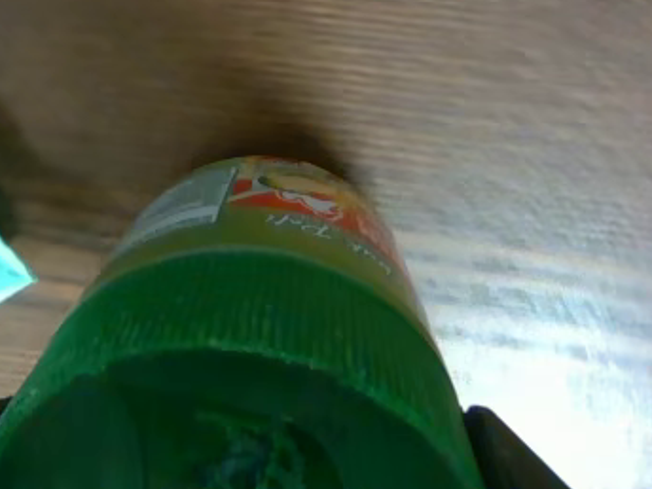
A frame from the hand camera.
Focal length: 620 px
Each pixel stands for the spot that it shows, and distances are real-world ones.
Pixel (x=353, y=332) and pixel (x=118, y=398): distance? Tell me briefly.
Around 2.7 cm.

how far away is pixel (x=118, y=398) from the camera in this shot
Tell me briefly.
Depth: 6.4 cm.

Find the distance between pixel (x=211, y=277) and pixel (x=402, y=175). Answer in a sentence.
The distance is about 8.8 cm.

Depth-wise, which is further back, pixel (x=222, y=340) or pixel (x=402, y=175)? Answer in a sentence.
That's pixel (x=402, y=175).

Checking: how far is pixel (x=253, y=347) from pixel (x=234, y=260)? Tell me briefly.
~1.8 cm

Estimate the camera's range to pixel (x=234, y=260). Tell me briefly.
Approximately 7.7 cm.

